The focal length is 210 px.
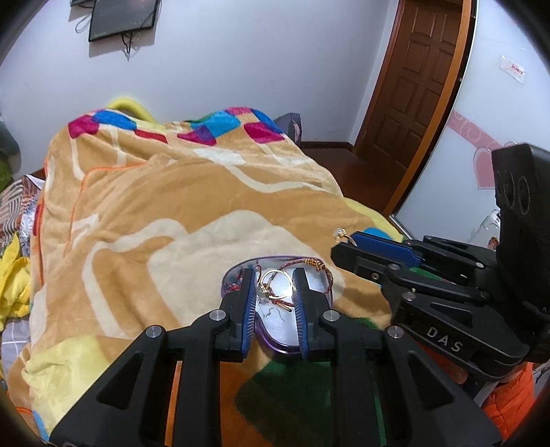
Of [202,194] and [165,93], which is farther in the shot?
[165,93]

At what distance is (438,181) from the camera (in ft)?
2.847

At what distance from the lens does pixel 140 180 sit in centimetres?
25.4

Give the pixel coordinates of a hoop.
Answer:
(275, 285)

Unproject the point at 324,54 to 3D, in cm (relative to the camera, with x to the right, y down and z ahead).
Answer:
(38.5, -130.6, 122.3)

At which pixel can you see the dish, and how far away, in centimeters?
(275,339), 13.8 centimeters

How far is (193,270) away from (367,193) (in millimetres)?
1606

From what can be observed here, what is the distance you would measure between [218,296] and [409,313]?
0.548 feet

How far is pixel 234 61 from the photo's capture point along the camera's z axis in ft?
3.394

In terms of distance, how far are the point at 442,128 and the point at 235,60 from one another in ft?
4.159

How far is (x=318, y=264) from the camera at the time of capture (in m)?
0.201

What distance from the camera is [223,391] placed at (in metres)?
0.122

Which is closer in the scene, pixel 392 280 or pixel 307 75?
pixel 392 280

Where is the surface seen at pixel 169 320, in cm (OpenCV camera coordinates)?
(-9.6, 8.8, 16.1)

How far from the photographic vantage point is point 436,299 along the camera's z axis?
73mm

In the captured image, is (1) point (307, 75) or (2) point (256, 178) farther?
(1) point (307, 75)

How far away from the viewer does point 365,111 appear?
1759 millimetres

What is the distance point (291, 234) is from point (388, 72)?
2.040m

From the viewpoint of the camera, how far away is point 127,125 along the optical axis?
43.6 centimetres
